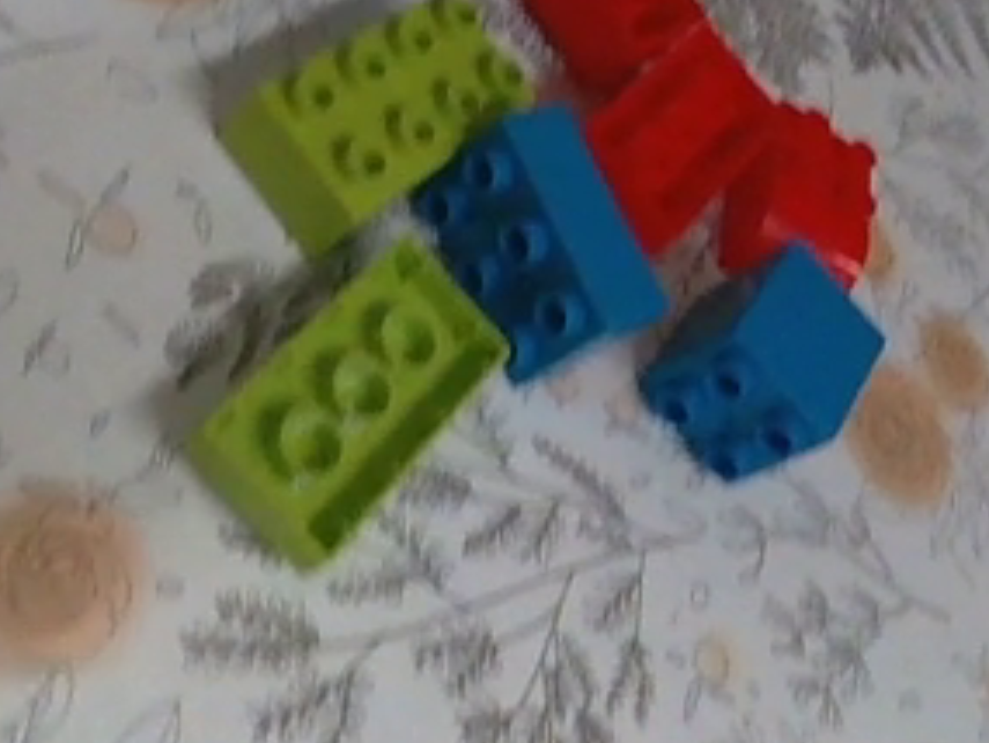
Exchanging the lime green brick seen at (352, 397) with the blue lego seen at (522, 213), does the lime green brick seen at (352, 397) travel toward the image's right or left side?
a: right
b: left
a
If a vertical line is drawn on the image halfway between the lime green brick seen at (352, 397) and the blue lego seen at (522, 213), is the lime green brick seen at (352, 397) to its left or right?
a: right
b: left
b
